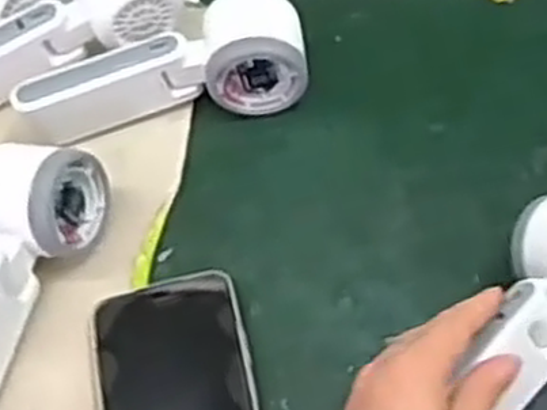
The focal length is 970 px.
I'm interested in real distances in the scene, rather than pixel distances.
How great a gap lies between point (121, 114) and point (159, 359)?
16.4 cm

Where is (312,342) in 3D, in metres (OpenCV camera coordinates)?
(0.021, 0.073, 0.518)

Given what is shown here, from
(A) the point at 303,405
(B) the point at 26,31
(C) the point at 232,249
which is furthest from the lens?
(B) the point at 26,31

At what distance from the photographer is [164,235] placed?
0.572 metres

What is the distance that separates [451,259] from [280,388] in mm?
116

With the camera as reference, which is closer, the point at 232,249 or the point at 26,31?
the point at 232,249

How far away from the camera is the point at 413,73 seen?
581 millimetres

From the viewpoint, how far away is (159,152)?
600 millimetres

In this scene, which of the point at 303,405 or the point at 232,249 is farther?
the point at 232,249

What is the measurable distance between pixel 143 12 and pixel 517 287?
0.307 meters

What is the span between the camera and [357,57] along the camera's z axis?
60.5 centimetres

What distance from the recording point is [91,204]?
1.859ft

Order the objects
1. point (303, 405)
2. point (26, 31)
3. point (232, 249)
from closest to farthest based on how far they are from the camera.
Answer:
1. point (303, 405)
2. point (232, 249)
3. point (26, 31)

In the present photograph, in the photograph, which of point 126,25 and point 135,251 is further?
point 126,25

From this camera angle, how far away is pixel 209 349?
511mm

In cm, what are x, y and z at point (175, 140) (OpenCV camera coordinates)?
(-5.7, -3.8, 60.5)

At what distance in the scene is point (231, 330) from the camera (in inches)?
20.28

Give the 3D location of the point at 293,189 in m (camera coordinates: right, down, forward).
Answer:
(0.012, -0.009, 0.570)

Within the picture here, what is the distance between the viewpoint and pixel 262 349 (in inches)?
20.50

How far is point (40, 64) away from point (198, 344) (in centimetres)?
22.4

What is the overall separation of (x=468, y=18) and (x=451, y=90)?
5.9cm

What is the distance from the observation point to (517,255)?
477 millimetres

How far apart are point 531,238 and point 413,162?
106 millimetres
